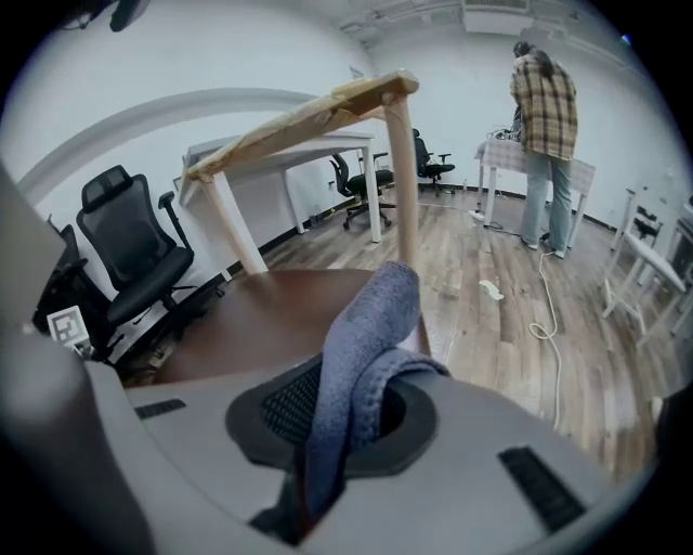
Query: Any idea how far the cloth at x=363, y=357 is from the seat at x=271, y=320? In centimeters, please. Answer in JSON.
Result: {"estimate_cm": 17.7}
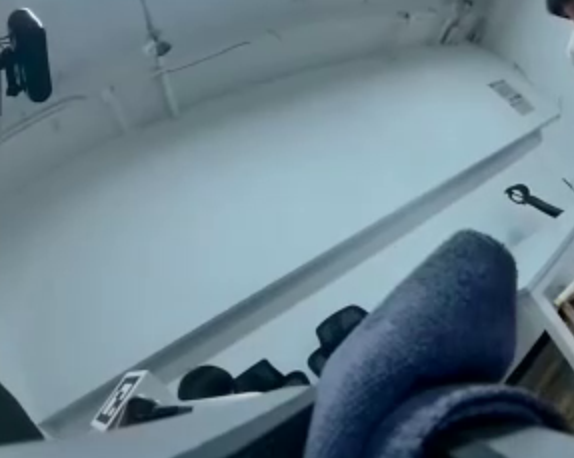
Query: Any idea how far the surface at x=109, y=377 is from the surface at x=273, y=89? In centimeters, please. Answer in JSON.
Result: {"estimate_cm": 236.4}
